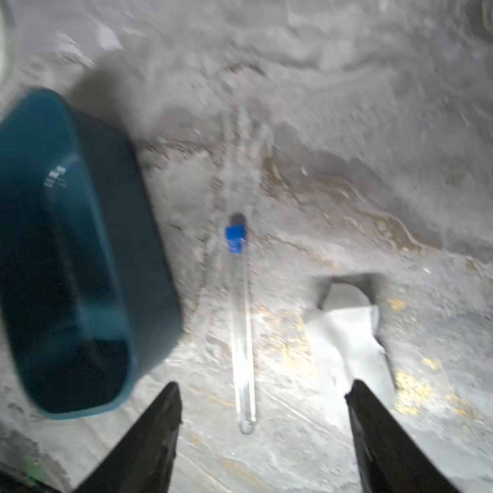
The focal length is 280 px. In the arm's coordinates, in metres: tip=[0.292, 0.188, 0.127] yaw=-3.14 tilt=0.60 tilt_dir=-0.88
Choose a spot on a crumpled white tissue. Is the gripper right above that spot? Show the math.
Crumpled white tissue: pixel (347, 340)
Spot straight below the gripper: (327, 320)
Offset right in the image ≈ 0.013 m
Offset up in the image ≈ -0.011 m
Image right, in the arm's axes = (cos(yaw), sin(yaw)) = (cos(-3.14), sin(-3.14)) = (-1.000, -0.002)
Image up, in the arm's axes = (-sin(yaw), cos(yaw)) = (0.002, -1.000)
Move = offset right · image right + offset up · image up = 0.013 · (-1.000, -0.002) + (-0.011) · (0.002, -1.000) = (-0.013, 0.011) m
New position = tip + move = (0.292, 0.188) + (-0.013, 0.011) = (0.279, 0.199) m
Distance to move = √((-0.013)² + 0.011²) = 0.017 m
Lined up (within 0.02 m)? 0.017 < 0.02, so yes
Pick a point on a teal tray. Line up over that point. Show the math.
Teal tray: pixel (12, 191)
Spot straight below the gripper: (327, 320)
Offset right in the image ≈ -0.314 m
Offset up in the image ≈ 0.092 m
Image right, in the arm's axes = (cos(yaw), sin(yaw)) = (cos(-3.14), sin(-3.14)) = (-1.000, -0.002)
Image up, in the arm's axes = (-sin(yaw), cos(yaw)) = (0.002, -1.000)
Move = offset right · image right + offset up · image up = -0.314 · (-1.000, -0.002) + 0.092 · (0.002, -1.000) = (0.314, -0.091) m
New position = tip + move = (0.292, 0.188) + (0.314, -0.091) = (0.606, 0.097) m
Distance to move = √(0.314² + (-0.091)²) = 0.327 m
Lined up already (within 0.02 m)? 0.327 ≥ 0.02, so no
